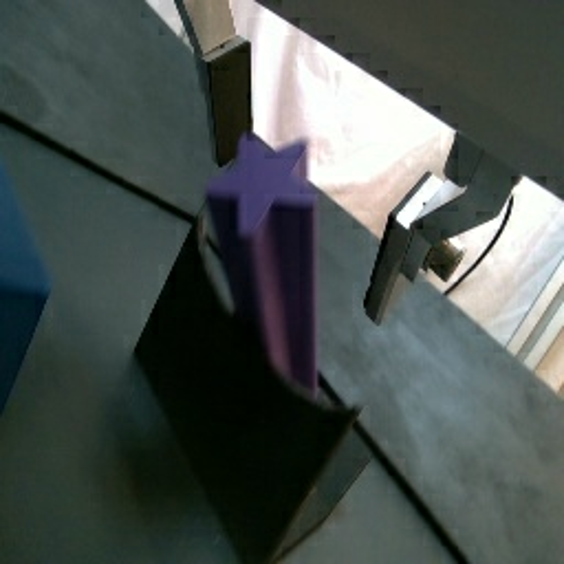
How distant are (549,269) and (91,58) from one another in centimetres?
63.0

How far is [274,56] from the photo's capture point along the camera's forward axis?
741mm

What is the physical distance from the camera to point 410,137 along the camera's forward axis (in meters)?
0.61

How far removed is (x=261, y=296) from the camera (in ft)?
0.46

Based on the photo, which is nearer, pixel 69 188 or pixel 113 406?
pixel 113 406

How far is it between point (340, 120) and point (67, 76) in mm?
466

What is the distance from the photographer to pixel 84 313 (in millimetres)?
203

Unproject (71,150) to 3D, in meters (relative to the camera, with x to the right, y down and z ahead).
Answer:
(-0.221, -0.109, 0.371)

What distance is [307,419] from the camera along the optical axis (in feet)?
0.48

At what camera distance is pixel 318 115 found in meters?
0.69

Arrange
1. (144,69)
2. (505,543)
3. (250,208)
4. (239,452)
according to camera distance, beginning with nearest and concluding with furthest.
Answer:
(250,208) → (239,452) → (505,543) → (144,69)

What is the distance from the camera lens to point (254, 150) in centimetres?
13.9

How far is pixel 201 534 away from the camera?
0.15 meters

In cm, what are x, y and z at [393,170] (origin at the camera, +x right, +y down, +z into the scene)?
(20.9, -15.1, 60.9)

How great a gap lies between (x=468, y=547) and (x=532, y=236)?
1.188 feet

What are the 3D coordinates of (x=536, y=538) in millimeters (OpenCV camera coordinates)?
(230, 168, 302)

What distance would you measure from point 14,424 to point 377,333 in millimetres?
362

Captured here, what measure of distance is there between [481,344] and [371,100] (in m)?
0.40

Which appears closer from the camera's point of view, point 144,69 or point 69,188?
point 69,188

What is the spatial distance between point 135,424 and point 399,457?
0.27 m

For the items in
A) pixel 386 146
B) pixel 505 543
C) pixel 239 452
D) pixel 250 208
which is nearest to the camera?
pixel 250 208

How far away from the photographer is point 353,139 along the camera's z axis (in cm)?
65.0

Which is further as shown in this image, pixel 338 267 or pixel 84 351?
pixel 338 267
